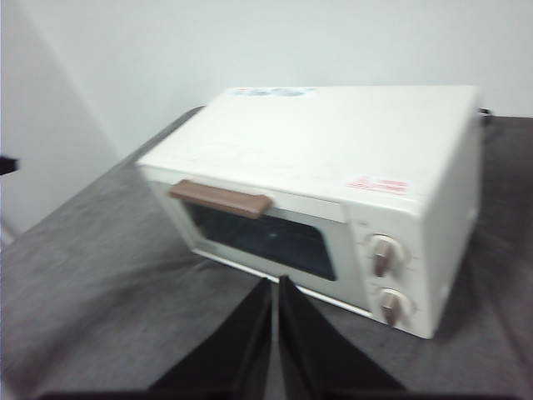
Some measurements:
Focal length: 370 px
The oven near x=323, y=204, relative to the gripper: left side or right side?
right

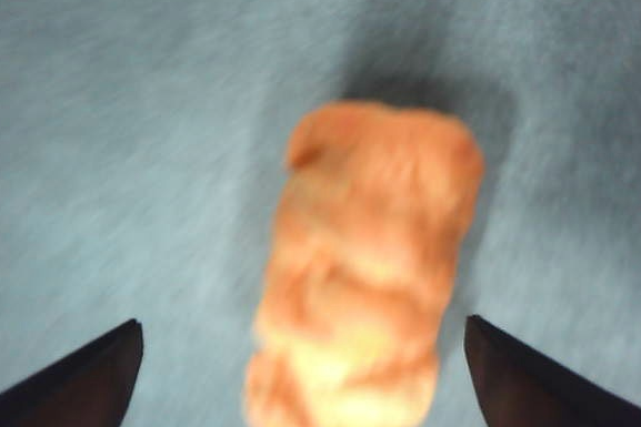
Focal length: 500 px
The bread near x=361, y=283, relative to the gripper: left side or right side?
right

